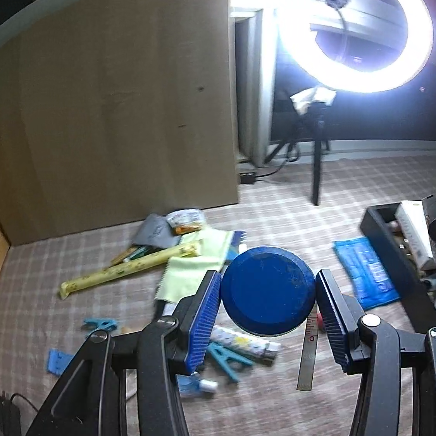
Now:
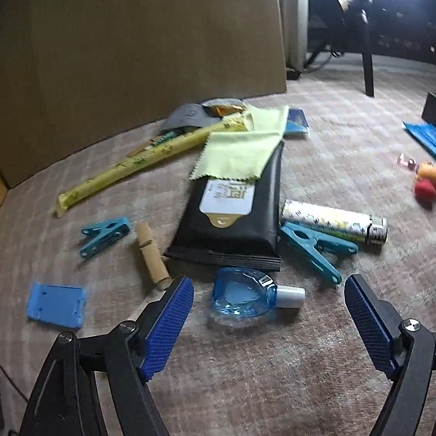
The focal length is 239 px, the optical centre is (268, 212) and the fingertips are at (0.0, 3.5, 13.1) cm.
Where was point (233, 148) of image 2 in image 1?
[185, 275]
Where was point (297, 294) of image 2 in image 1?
[212, 385]
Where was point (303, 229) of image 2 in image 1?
[220, 348]
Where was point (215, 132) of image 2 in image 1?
[174, 257]
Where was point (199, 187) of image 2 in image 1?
[160, 307]
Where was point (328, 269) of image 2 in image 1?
[231, 375]
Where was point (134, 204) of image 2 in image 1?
[119, 307]
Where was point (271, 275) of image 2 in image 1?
[199, 372]
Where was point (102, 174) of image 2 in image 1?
[94, 275]
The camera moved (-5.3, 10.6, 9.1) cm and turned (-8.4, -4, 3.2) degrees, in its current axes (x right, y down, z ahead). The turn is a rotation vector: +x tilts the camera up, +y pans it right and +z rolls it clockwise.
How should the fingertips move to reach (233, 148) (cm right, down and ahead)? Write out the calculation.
Match in image 1: (185, 275)
Lens distortion: too large to triangulate
Estimated depth ≈ 22.2 cm
Right of the camera ≈ -3.4 cm
Down from the camera ≈ -6.2 cm
Offset = (right, down, depth) - fingertips = (-3.4, -6.2, 22.2) - (0.0, 3.5, 13.1) = (-3.4, -9.7, 9.1) cm
Would closing now pinch that exact spot? no
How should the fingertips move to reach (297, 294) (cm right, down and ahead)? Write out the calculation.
Match in image 1: (212, 385)
Lens distortion: too large to triangulate
Estimated depth ≈ 13.4 cm
Right of the camera ≈ 1.7 cm
Down from the camera ≈ 4.8 cm
Offset = (right, down, depth) - fingertips = (1.7, 4.8, 13.4) - (0.0, 3.5, 13.1) = (1.7, 1.3, 0.3) cm
Would closing now pinch that exact spot? maybe
